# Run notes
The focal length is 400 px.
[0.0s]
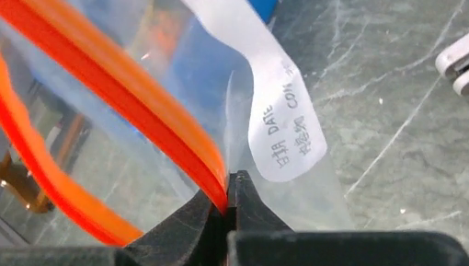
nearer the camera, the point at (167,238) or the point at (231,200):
the point at (167,238)
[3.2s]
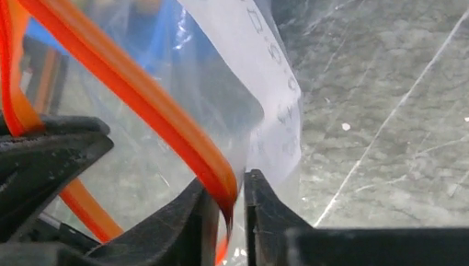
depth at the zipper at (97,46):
4.4 inches
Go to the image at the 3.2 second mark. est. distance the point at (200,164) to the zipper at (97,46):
1.8 inches
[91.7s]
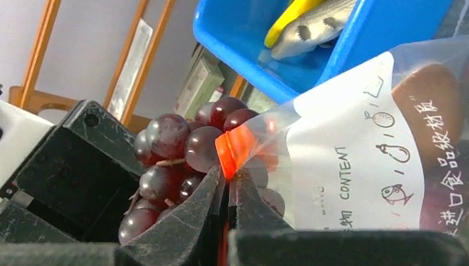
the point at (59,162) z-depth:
8.8 inches
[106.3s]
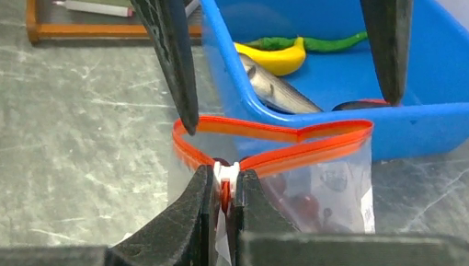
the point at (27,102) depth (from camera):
18.9 inches
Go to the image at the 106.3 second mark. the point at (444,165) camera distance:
21.9 inches
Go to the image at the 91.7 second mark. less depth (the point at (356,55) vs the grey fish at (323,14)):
the point at (356,55)
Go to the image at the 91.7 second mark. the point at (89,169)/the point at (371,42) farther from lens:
the point at (371,42)
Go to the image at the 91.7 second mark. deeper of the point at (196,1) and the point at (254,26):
the point at (196,1)
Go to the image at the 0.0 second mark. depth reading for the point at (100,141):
25.3 inches
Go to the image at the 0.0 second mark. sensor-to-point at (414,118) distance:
14.5 inches
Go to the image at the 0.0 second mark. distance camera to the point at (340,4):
17.6 inches
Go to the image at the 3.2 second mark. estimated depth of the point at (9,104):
6.4 inches
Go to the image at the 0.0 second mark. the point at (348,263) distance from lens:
1.3 inches
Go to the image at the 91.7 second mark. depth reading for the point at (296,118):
5.7 inches
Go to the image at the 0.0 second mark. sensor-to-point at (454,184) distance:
13.2 inches
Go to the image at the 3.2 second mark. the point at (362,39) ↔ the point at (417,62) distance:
2.0 inches
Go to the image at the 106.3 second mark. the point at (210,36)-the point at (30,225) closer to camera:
the point at (30,225)
